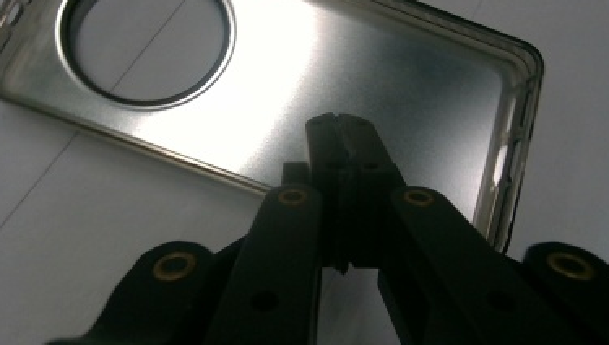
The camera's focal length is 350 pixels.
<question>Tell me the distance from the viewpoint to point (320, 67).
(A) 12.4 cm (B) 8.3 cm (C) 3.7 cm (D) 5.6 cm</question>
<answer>A</answer>
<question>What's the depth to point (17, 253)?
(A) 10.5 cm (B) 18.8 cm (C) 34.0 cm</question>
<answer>A</answer>
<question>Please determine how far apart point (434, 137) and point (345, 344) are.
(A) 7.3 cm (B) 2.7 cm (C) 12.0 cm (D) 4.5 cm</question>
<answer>A</answer>
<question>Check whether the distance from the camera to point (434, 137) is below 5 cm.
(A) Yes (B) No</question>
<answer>B</answer>
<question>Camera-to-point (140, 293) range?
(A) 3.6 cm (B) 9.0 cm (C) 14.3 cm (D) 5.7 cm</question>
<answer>D</answer>
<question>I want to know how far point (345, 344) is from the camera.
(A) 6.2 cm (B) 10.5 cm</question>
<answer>B</answer>
